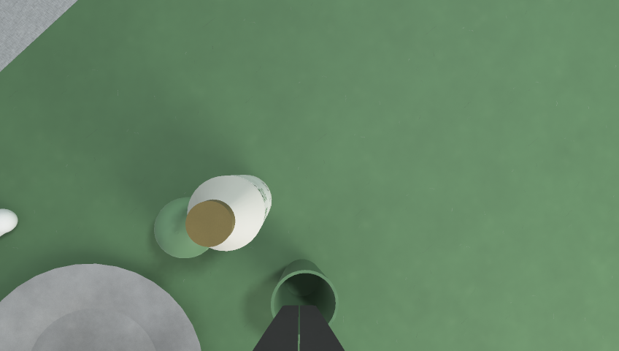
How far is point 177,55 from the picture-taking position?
1.339ft

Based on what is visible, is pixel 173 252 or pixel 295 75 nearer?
pixel 173 252

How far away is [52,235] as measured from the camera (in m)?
0.401

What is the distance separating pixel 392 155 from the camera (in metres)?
0.425

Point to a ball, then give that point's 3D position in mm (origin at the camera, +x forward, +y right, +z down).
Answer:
(176, 230), at (344, -134, 56)

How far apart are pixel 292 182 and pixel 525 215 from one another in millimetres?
300

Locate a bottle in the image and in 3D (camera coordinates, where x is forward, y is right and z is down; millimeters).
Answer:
(220, 217), at (222, -58, 27)

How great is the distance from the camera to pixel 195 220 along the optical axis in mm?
222

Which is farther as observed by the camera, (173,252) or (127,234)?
(127,234)

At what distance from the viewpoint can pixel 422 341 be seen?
429mm

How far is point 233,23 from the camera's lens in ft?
1.351

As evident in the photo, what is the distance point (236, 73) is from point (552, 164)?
41.5 cm

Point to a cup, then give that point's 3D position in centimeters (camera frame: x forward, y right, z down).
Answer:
(305, 290), at (41.5, -0.5, 14.0)

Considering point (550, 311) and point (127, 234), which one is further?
point (550, 311)

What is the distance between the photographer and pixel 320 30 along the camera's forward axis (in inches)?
16.46

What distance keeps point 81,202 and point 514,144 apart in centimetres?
53.6

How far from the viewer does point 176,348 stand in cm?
40.0

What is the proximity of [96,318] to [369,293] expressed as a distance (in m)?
0.326

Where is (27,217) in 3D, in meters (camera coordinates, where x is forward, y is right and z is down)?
(0.399, -0.330, 0.049)

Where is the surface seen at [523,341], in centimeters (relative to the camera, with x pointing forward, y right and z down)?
(43.7, 27.4, 21.2)
